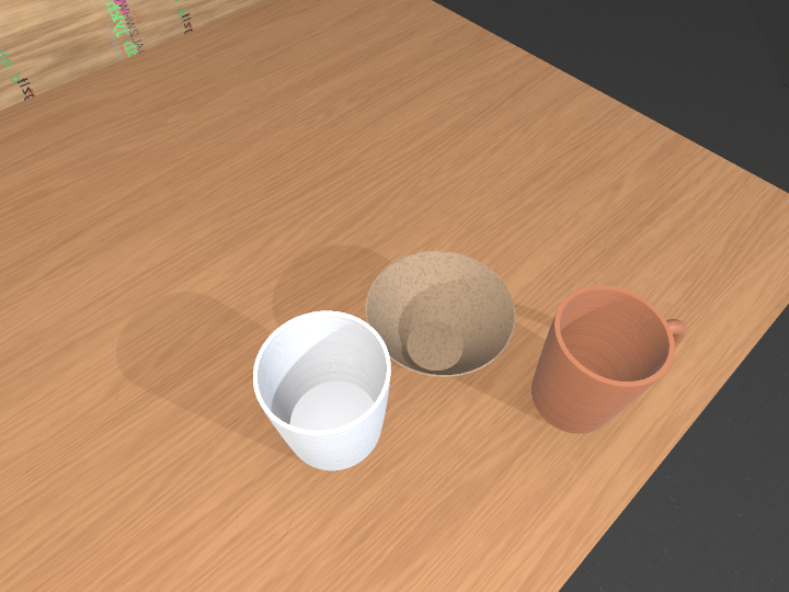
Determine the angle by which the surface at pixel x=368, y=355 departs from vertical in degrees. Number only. 4
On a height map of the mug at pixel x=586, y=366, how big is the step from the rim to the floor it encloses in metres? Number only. 0.089
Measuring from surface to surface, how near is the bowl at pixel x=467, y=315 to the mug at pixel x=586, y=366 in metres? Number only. 0.022
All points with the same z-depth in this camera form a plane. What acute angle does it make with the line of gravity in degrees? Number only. 56
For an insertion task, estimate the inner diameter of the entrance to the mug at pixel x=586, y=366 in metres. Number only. 0.066
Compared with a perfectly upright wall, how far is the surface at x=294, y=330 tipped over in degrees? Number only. 3
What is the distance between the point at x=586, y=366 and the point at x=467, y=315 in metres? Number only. 0.101
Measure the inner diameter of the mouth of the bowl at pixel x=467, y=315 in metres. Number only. 0.104
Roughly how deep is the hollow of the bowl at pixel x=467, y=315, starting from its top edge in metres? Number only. 0.053
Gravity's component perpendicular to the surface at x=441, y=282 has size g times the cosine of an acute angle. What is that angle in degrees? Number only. 61
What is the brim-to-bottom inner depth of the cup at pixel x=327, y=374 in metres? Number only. 0.086
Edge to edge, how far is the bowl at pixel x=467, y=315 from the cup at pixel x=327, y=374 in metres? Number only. 0.006
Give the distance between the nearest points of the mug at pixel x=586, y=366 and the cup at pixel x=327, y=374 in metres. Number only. 0.103
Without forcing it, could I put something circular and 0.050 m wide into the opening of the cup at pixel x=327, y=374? Yes.
